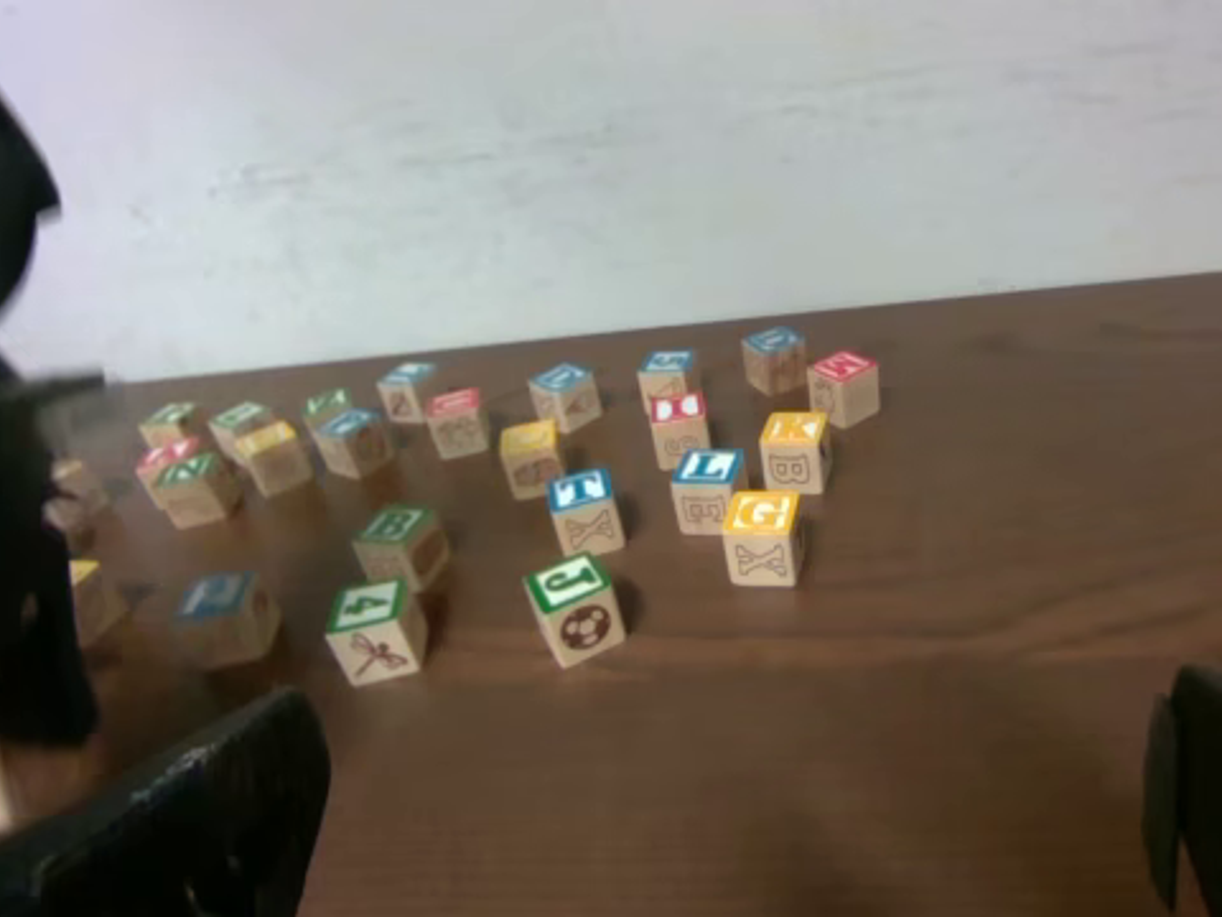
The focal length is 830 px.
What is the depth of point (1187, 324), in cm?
50.9
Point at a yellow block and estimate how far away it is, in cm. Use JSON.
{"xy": [765, 510], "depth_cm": 35.5}
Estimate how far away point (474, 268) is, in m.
0.615
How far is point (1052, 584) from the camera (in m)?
0.337
